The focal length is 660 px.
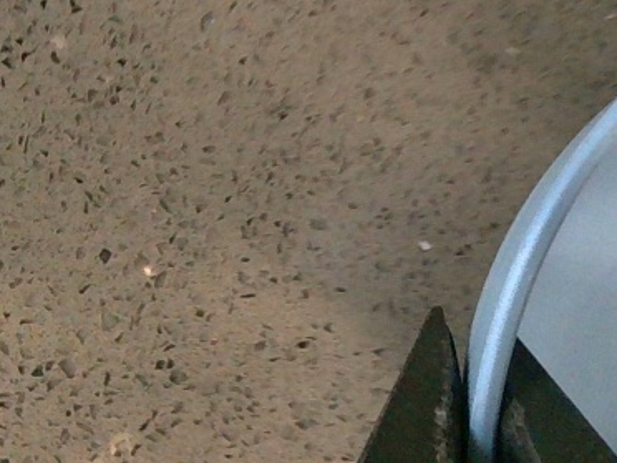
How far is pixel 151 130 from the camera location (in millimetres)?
138

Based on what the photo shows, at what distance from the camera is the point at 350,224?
0.147 meters

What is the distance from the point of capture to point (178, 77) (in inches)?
5.50

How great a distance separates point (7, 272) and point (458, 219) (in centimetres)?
9.4

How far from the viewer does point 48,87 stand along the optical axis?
0.134m

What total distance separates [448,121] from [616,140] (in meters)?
0.077

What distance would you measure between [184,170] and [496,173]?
0.072m

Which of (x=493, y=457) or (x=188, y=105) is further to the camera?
(x=188, y=105)

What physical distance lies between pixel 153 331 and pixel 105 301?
0.036 feet

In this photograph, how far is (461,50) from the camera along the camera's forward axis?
0.155 meters

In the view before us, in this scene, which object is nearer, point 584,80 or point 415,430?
point 415,430

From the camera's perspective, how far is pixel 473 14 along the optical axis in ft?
0.510

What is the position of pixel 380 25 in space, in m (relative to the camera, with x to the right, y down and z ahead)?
(0.017, -0.048, 0.150)

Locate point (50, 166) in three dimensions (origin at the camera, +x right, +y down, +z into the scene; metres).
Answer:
(-0.049, -0.013, 0.134)

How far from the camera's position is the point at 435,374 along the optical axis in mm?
82

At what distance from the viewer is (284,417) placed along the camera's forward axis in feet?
0.467

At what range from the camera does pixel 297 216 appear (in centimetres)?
14.5

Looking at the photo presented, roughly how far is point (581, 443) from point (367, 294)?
79mm

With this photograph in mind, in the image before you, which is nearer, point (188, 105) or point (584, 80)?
point (188, 105)

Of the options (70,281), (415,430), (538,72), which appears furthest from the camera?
(538,72)

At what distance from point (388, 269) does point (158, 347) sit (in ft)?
0.167

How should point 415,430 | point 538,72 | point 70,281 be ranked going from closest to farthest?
point 415,430, point 70,281, point 538,72

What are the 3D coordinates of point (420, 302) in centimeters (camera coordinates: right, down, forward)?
(2.6, 1.6, 15.0)
